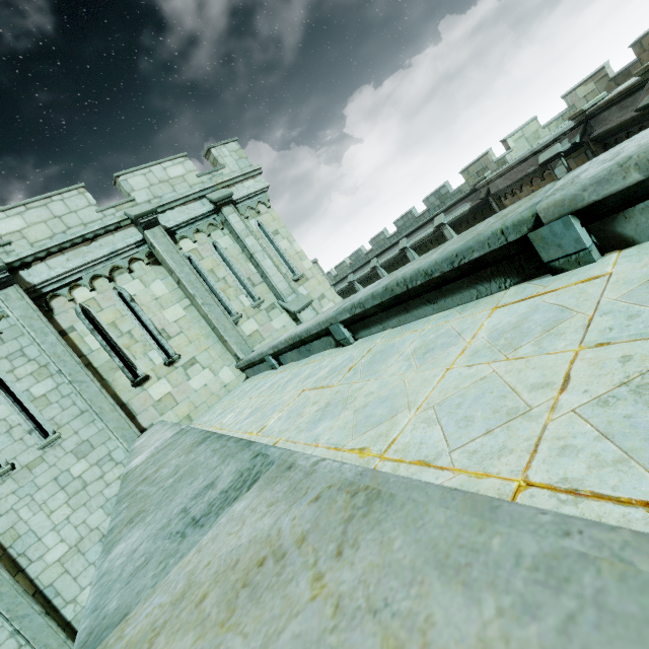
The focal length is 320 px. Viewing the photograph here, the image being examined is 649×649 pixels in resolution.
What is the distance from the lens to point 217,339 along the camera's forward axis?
33.2ft

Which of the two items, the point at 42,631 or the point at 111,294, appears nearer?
the point at 42,631

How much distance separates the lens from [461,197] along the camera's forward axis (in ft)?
66.8

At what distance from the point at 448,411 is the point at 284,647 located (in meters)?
1.59

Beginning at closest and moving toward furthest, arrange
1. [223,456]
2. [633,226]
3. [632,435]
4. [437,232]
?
[632,435]
[223,456]
[633,226]
[437,232]

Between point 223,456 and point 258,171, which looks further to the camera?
point 258,171

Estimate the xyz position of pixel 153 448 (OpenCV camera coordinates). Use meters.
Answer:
(-2.10, 1.52, 3.98)

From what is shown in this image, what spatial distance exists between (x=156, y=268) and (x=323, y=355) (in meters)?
6.86

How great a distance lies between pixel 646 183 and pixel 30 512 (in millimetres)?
11166

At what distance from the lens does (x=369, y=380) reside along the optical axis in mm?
3164

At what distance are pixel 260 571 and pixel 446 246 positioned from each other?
3.44 meters

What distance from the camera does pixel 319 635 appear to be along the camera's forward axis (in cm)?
49

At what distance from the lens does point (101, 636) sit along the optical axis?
2.92 ft

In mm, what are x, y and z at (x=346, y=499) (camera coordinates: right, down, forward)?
(50, 401, 744)

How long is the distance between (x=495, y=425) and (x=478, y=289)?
1.96 m

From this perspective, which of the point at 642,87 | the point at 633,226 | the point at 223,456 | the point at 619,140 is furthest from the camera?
the point at 619,140

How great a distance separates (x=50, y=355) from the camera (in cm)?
761

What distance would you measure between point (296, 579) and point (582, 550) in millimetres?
487

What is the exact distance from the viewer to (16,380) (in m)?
7.64

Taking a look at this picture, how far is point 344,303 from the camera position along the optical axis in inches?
203

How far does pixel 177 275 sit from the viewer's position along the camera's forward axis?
9.41 metres

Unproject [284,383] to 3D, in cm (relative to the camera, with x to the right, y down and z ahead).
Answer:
(-70, 104, 570)

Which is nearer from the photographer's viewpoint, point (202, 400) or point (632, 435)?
point (632, 435)
